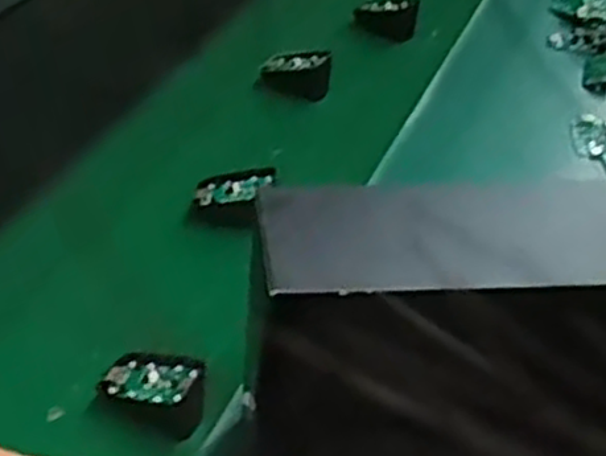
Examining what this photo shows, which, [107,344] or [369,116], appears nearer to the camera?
[107,344]

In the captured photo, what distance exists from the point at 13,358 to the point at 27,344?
13 millimetres

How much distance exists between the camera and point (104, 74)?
6.108 ft

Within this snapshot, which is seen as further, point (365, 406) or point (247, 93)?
point (247, 93)

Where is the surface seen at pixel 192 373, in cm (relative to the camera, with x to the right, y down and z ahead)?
(-6.9, 9.1, 58.7)

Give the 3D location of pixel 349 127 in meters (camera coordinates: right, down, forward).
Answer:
(0.046, -0.104, 0.998)

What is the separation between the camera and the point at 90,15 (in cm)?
180.6

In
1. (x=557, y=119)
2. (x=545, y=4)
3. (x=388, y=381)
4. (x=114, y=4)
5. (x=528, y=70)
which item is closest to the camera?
(x=388, y=381)

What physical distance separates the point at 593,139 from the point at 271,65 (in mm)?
312

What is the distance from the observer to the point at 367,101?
984mm

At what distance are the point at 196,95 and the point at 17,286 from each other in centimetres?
35.5

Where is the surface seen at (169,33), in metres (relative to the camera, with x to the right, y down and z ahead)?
(-0.265, -0.385, 1.877)

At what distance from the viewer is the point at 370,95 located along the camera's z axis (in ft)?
3.23

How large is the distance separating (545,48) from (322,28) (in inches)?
20.47

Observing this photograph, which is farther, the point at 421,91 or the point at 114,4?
the point at 114,4

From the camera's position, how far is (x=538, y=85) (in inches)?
38.99

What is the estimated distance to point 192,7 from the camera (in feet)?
6.07

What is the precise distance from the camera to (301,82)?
0.95 metres

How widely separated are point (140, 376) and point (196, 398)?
0.04 metres

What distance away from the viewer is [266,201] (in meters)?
0.48

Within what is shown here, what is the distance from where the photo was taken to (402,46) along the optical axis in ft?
3.57

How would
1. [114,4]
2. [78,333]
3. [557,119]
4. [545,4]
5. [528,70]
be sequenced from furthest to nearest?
[114,4], [545,4], [528,70], [557,119], [78,333]

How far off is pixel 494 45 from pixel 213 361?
1.996 ft
